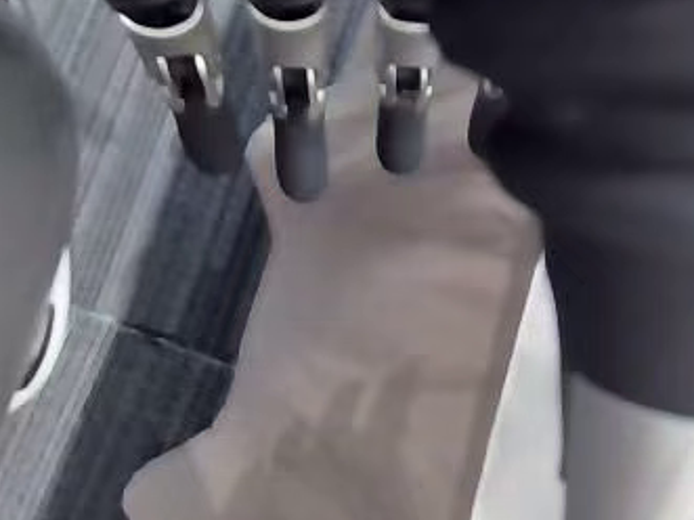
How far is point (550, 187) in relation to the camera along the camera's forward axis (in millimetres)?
61

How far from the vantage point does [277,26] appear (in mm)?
142

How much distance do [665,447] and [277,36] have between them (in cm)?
11.7

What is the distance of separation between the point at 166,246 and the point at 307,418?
372 mm

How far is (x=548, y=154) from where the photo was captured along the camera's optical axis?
0.197 ft

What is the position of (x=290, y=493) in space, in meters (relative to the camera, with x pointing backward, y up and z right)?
(-0.294, -0.109, -0.026)

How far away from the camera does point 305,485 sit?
0.288m

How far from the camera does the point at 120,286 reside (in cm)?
61.8

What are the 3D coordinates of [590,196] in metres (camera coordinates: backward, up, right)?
(-0.057, 0.006, 0.022)

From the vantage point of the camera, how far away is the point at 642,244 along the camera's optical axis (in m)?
0.057

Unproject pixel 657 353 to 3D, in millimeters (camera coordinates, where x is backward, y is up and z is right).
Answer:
(-61, -9, 31)

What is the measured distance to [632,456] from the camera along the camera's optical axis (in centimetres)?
6.8

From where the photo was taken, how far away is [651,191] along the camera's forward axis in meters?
0.054

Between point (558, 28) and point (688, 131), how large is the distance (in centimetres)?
1.3

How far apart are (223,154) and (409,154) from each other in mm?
51

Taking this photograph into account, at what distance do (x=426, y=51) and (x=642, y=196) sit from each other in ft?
0.315

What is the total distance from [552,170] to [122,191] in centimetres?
61.7

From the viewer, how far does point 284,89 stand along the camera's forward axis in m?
0.161
